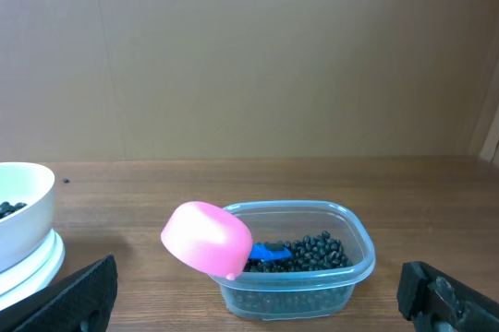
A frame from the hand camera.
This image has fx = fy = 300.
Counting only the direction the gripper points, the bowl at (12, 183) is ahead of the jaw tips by 0.251 meters.
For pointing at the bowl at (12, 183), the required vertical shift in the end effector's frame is down.
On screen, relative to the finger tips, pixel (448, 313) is lower.
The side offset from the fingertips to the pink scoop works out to 0.042 meters left.
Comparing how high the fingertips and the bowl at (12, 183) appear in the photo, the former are lower.
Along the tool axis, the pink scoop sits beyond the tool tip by 0.105 meters.
